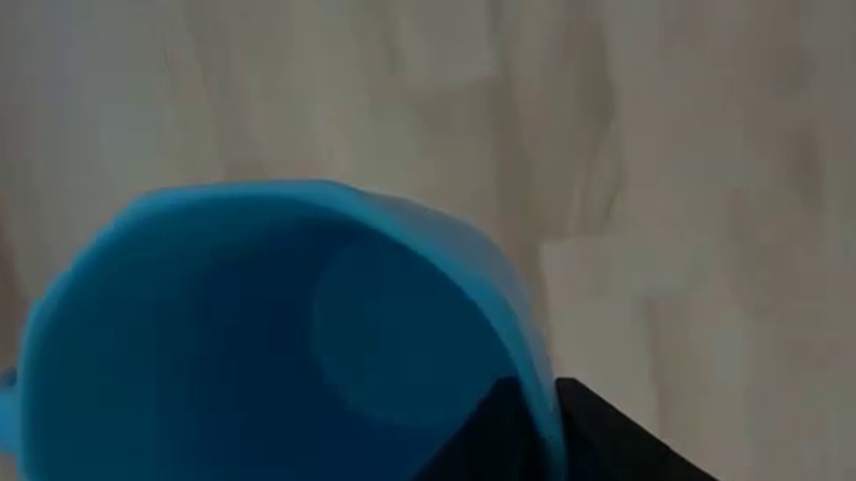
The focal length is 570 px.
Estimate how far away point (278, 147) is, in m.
0.263
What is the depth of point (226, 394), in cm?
13.3
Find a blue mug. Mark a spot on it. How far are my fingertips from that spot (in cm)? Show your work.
Where the fingertips would meet: at (547, 411), depth ≈ 11.0 cm
Blue mug: at (278, 331), depth ≈ 15.1 cm
Ahead = object depth - fingertip depth = 15.1 - 11.0 = 4.1 cm
Right of the fingertips ≈ -6.8 cm
Down from the fingertips ≈ -1.4 cm
Distance = √(ahead² + right² + down²) = √(4.1² + (-6.8)² + (-1.4)²) = 8.1 cm
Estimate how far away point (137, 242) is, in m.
0.094
